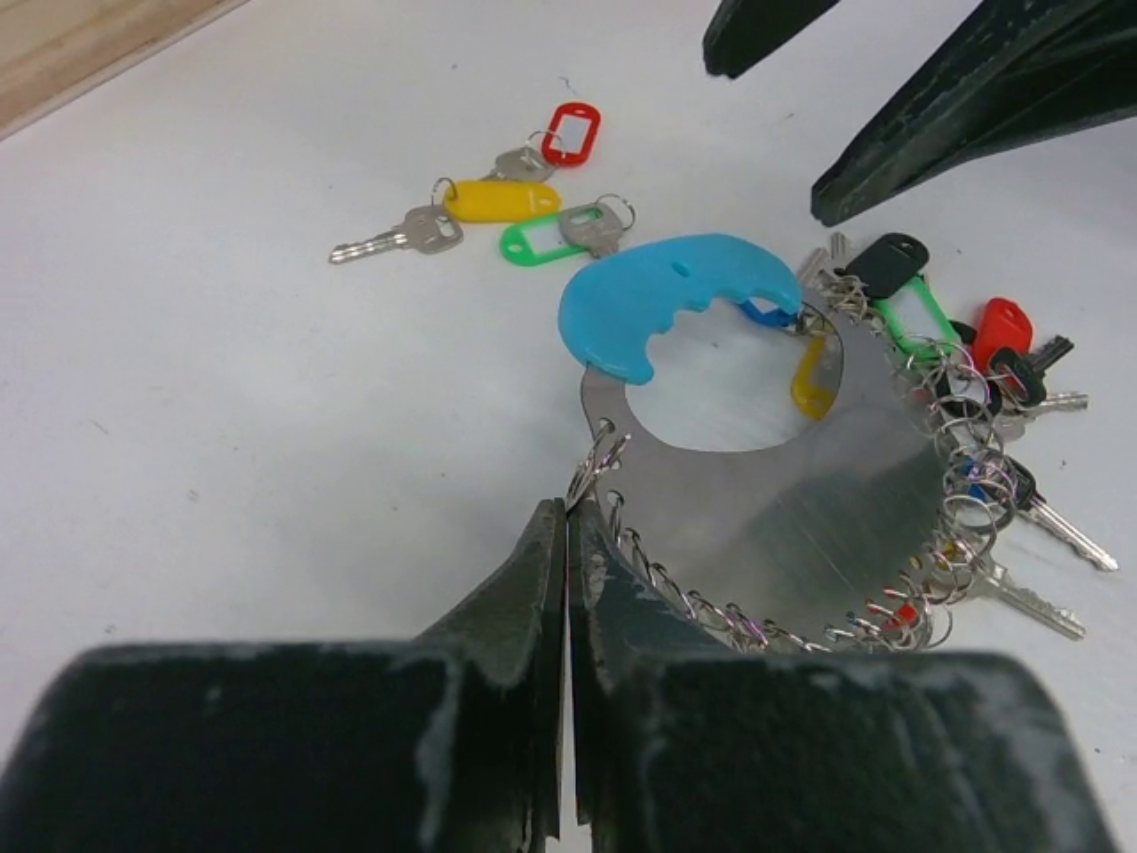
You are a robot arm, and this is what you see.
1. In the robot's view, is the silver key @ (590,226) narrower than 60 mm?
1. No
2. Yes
2
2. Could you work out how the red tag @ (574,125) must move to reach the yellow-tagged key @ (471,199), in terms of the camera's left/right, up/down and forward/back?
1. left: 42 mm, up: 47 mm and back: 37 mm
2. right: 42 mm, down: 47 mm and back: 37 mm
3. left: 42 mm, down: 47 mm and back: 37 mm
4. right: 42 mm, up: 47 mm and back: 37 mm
3
